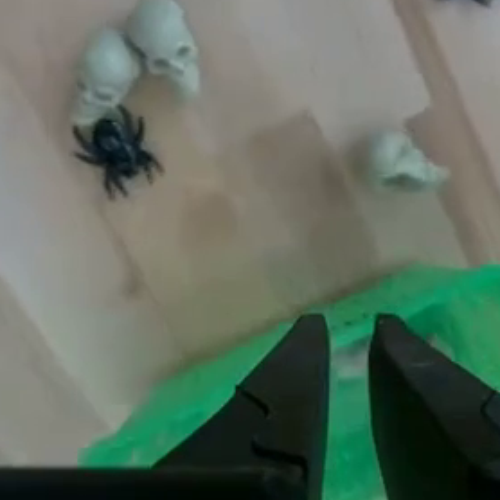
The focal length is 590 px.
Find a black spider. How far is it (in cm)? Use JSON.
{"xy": [114, 153], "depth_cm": 21.2}
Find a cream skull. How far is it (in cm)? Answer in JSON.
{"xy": [157, 29], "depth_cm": 19.3}
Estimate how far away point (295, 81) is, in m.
0.217
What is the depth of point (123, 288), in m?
0.228
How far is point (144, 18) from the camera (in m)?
0.194
